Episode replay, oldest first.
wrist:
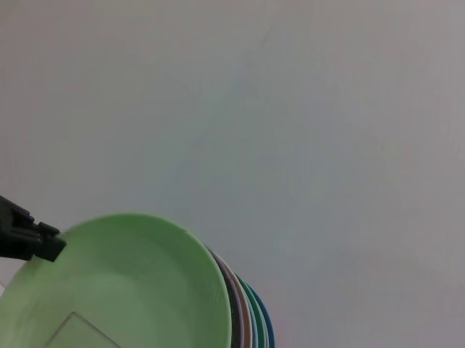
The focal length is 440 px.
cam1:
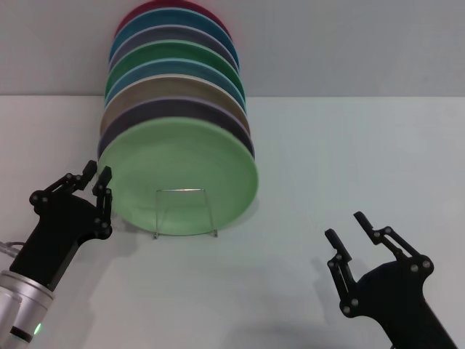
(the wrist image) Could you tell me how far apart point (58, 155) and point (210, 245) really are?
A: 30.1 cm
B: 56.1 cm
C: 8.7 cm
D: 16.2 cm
A

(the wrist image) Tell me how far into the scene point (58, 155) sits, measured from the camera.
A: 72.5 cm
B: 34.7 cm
A

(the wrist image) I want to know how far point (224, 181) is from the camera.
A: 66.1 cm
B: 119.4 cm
A

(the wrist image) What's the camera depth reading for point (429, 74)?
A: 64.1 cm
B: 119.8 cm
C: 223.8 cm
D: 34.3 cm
A

